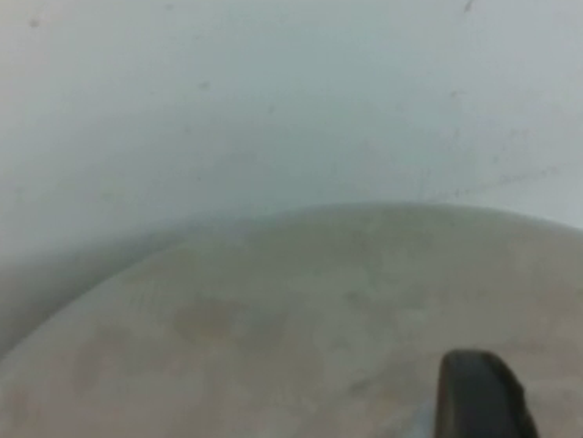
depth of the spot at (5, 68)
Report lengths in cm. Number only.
19.7
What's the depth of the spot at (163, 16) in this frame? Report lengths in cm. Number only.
20.7
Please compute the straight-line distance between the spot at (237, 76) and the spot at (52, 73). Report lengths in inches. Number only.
1.8
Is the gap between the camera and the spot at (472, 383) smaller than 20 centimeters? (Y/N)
Y
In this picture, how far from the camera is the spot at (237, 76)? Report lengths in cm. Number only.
22.8
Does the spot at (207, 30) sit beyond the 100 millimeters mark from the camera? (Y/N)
Y
